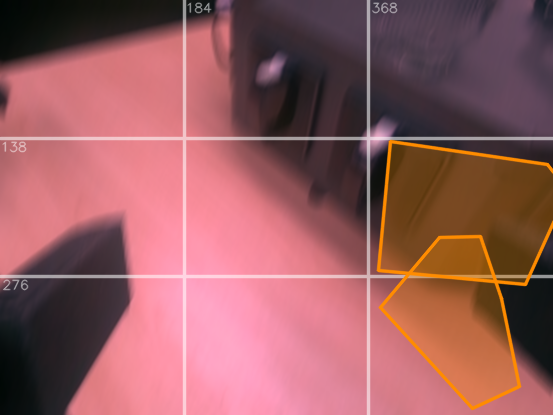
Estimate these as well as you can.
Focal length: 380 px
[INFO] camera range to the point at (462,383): 10 inches
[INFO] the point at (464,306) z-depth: 11 inches
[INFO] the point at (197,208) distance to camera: 13 inches
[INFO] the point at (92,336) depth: 3 inches
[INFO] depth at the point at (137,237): 12 inches
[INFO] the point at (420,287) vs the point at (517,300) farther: the point at (420,287)
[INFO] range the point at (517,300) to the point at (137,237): 11 inches
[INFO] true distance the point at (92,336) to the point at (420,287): 10 inches
